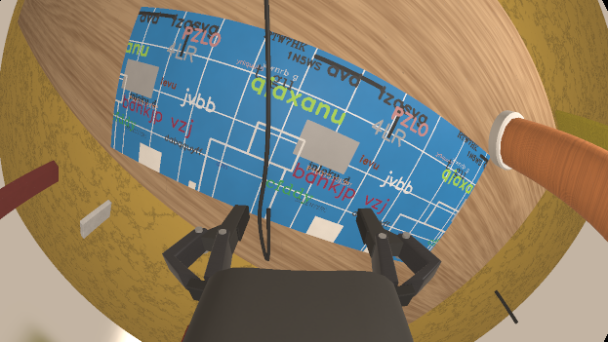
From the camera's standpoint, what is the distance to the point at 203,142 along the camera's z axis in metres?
0.239

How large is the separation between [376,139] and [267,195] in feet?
0.478

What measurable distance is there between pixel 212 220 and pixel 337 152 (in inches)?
7.62

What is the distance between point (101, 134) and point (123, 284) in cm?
227.3

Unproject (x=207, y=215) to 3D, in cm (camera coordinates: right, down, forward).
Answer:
(-13.5, 6.3, 27.7)

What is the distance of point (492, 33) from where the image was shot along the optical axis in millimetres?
174

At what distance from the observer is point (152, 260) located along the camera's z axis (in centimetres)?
123.5

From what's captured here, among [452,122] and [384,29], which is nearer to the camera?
[384,29]

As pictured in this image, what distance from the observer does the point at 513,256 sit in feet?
4.079

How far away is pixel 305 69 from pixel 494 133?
271 mm

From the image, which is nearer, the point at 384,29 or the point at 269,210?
the point at 384,29

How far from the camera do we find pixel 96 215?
0.909 m

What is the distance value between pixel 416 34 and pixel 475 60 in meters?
0.097

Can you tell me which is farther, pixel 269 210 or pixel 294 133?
pixel 269 210

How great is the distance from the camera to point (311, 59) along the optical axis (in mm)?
206

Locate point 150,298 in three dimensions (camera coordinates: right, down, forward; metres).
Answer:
(-1.482, 1.238, 1.455)

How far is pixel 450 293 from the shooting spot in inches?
13.77

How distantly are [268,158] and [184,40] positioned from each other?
0.587 ft

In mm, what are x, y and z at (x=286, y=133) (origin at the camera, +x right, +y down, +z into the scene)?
(-19, -42, 235)

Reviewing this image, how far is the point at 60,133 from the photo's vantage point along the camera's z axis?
2.891 feet

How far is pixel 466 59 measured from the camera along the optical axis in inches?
7.64
